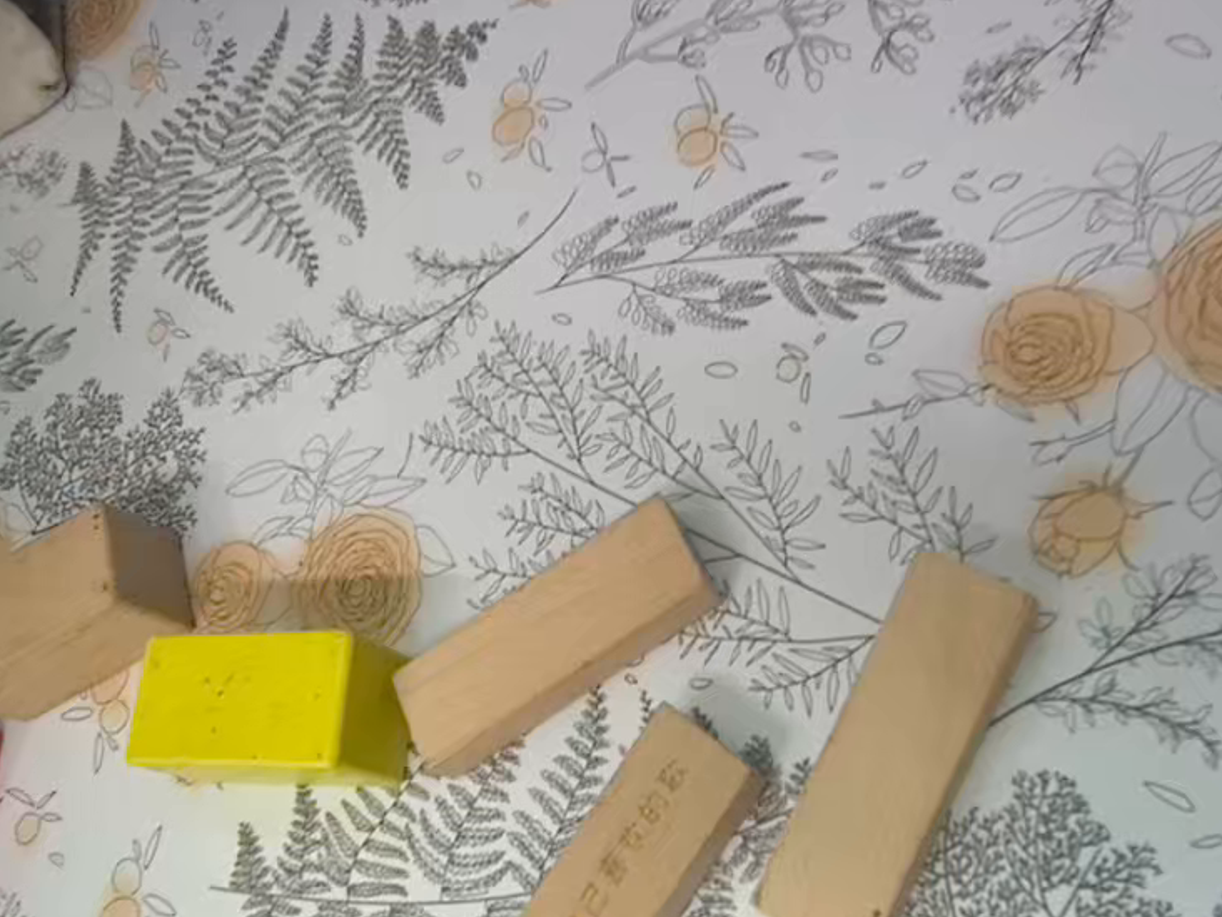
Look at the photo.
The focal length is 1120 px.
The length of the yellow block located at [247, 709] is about 66 millimetres.
